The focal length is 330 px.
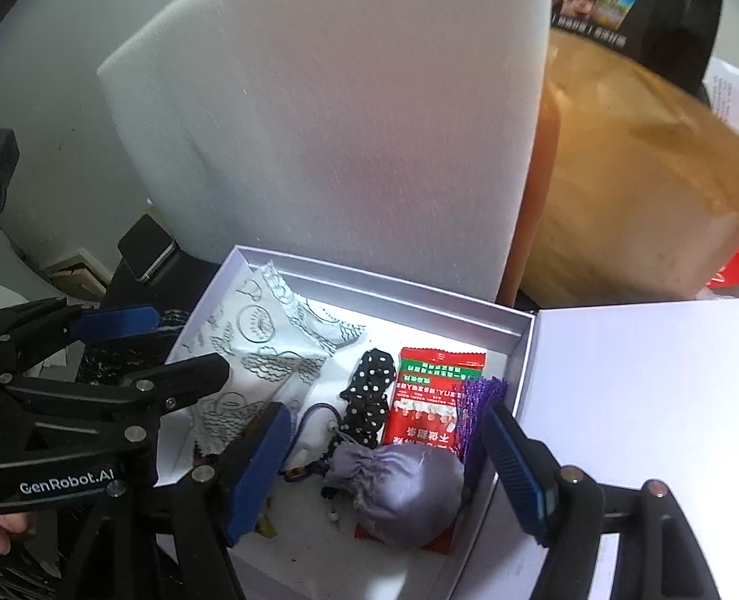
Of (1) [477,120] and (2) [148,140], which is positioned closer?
(1) [477,120]

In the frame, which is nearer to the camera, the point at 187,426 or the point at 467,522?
the point at 467,522

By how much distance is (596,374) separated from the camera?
0.396ft

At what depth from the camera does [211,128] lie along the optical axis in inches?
6.35

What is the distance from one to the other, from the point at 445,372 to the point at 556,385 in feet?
0.278

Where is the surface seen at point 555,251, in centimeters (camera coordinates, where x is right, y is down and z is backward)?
(10.4, -2.9, -16.0)

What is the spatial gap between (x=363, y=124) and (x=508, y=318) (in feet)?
0.437

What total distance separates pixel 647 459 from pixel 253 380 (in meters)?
0.194

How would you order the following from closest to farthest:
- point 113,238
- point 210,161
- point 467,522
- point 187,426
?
point 467,522 < point 210,161 < point 187,426 < point 113,238

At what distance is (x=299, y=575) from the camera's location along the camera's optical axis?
157 mm

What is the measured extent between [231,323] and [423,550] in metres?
0.178

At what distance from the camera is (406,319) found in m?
0.230

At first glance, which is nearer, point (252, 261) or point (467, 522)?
point (467, 522)

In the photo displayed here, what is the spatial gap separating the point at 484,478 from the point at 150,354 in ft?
1.053

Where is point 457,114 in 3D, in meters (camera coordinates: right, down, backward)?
(0.030, -0.066, -0.098)

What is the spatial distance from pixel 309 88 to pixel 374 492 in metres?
0.190

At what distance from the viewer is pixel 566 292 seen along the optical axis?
0.170 metres

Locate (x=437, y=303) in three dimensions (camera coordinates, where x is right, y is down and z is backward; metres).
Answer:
(0.042, 0.002, -0.201)

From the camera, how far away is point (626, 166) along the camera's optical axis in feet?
0.311

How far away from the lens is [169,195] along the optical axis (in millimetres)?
254

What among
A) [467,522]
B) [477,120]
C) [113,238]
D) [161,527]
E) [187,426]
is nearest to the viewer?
[161,527]

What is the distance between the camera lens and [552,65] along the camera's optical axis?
0.108 metres

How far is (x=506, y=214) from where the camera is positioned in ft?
0.417
